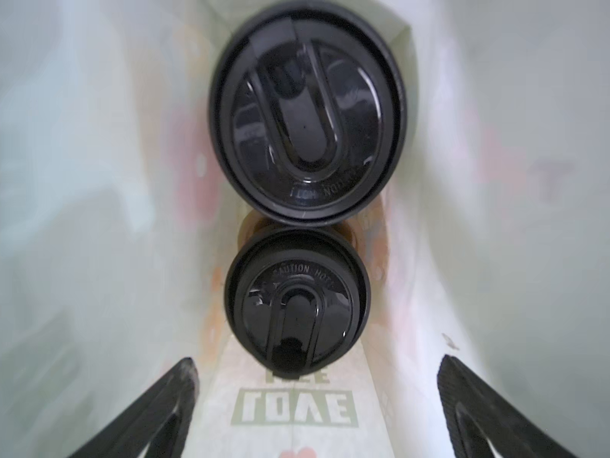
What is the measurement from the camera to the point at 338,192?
11.4 centimetres

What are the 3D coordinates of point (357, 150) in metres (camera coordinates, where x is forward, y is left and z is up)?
(0.107, -0.022, 0.031)

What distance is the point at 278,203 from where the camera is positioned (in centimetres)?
11.6

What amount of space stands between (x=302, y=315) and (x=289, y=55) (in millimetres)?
114

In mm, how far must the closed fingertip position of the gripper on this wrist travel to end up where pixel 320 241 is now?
63

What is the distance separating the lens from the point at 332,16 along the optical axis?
8.5 centimetres

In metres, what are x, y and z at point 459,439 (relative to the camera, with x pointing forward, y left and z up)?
(0.070, -0.043, -0.055)

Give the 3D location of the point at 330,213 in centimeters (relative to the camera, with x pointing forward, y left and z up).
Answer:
(11.8, -1.2, 0.7)

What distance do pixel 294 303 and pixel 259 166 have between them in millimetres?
71

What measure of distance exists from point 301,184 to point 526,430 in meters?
0.10

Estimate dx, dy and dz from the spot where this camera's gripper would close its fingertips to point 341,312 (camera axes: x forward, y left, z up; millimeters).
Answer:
(49, -17, 6)

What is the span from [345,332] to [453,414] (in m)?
0.08

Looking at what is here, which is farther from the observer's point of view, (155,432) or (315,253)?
(315,253)

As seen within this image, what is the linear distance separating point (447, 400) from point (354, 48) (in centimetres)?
11.3

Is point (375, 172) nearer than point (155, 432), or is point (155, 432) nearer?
point (155, 432)

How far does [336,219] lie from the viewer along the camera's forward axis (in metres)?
0.12

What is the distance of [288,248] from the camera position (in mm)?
135

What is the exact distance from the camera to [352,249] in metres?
0.14

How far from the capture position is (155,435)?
0.07 m

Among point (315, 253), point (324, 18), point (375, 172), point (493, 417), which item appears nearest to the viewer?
point (493, 417)

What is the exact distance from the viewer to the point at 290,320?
0.472 ft

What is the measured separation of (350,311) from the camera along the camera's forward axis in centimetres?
14.5

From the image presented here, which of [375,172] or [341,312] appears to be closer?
[375,172]

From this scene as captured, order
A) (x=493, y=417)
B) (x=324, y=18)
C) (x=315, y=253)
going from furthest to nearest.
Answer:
1. (x=315, y=253)
2. (x=324, y=18)
3. (x=493, y=417)

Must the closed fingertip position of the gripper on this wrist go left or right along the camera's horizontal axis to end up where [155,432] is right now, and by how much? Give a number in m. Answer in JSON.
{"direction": "left", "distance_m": 0.040}

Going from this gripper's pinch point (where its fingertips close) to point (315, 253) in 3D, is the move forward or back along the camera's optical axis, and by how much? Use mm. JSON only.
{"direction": "forward", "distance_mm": 41}
